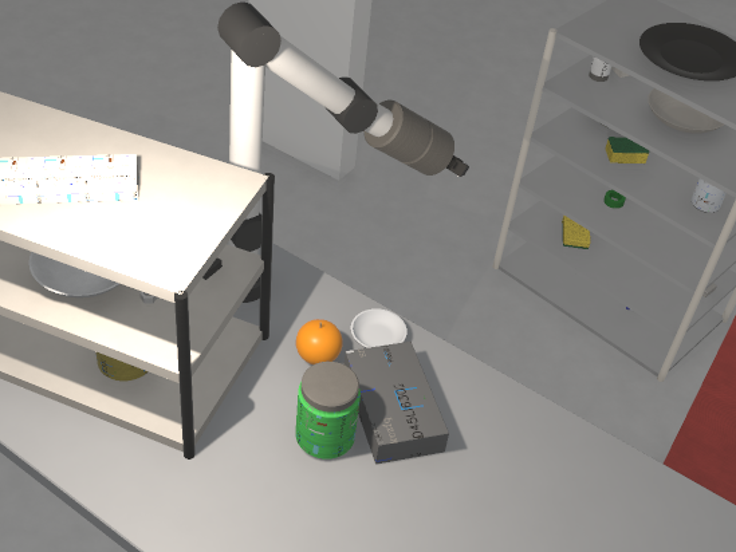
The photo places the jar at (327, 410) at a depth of 4 feet.
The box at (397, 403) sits 5 feet from the camera.
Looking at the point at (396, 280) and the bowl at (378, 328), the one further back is the point at (396, 280).
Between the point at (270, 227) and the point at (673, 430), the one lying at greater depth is the point at (673, 430).
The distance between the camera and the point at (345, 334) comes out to 5 feet.
